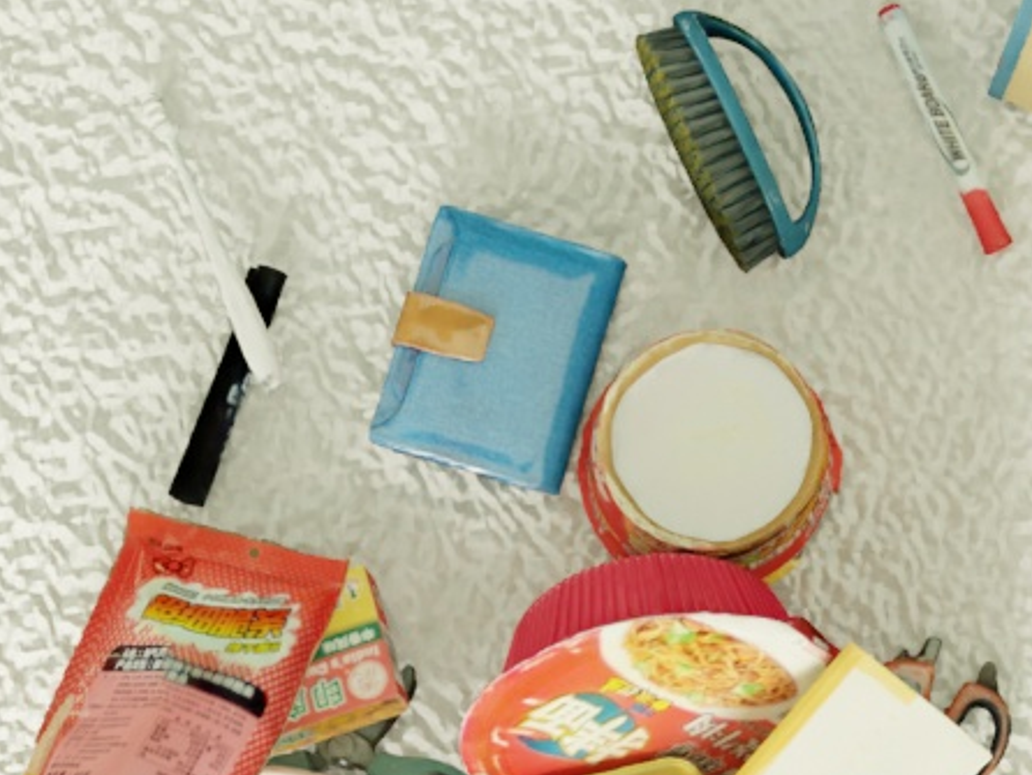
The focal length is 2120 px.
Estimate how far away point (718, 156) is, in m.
1.085
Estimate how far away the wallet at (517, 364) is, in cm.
110.5
